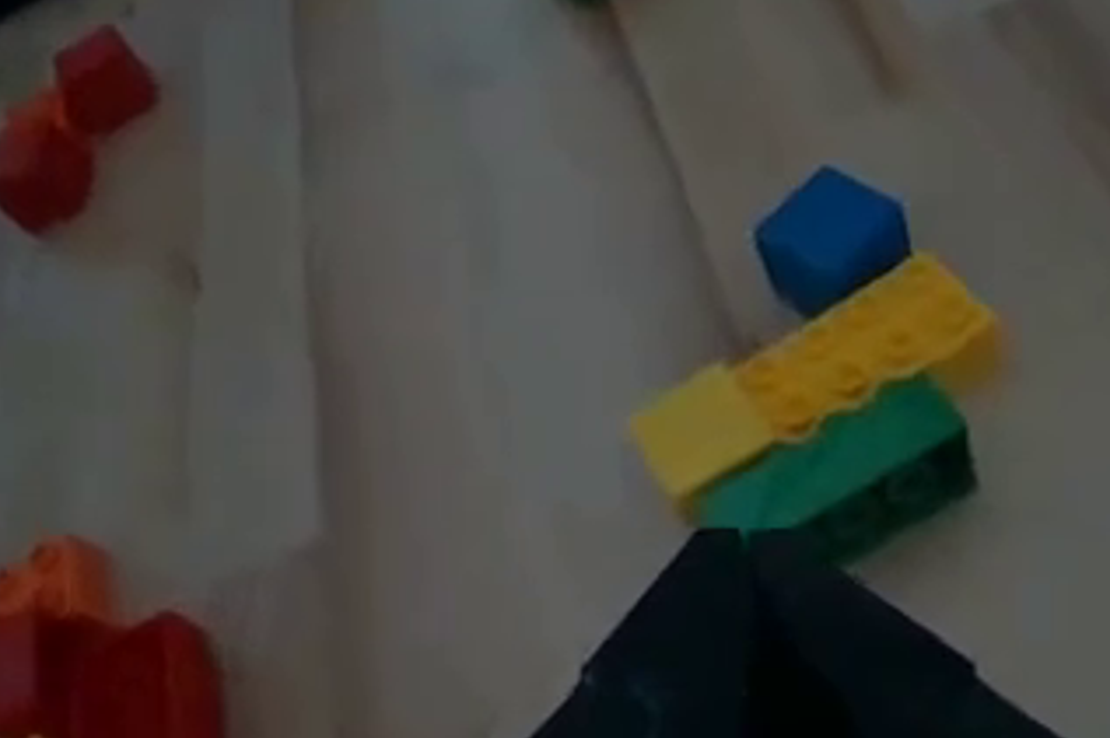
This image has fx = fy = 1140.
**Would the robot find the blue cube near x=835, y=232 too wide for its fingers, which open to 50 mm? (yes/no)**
No

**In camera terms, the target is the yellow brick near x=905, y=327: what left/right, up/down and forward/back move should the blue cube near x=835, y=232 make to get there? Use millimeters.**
right 16, down 26, back 13

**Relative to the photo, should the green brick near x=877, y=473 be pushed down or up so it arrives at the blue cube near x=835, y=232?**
up

